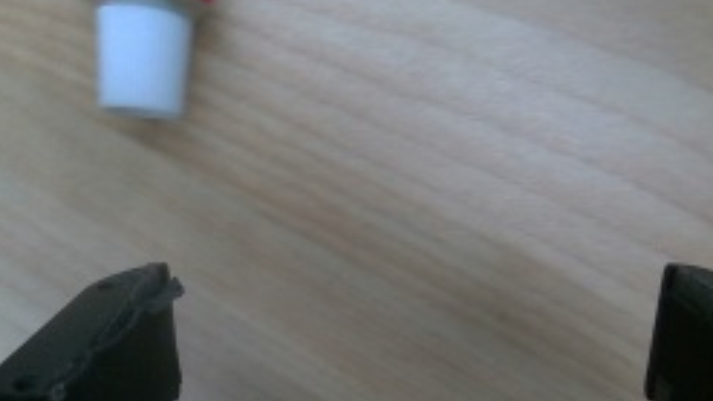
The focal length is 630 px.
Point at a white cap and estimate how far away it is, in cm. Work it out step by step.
Pixel: (145, 27)
Edges: (99, 57), (189, 57)
Size in the image = 189 - 99 = 90 px
Physical size ≈ 1.4 cm
Depth = focal length × physical size / size in the image = 630 × 1.4 / 90 = 9.8 cm
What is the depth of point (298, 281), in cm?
12.3
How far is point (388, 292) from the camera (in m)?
0.124
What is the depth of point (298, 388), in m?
0.126
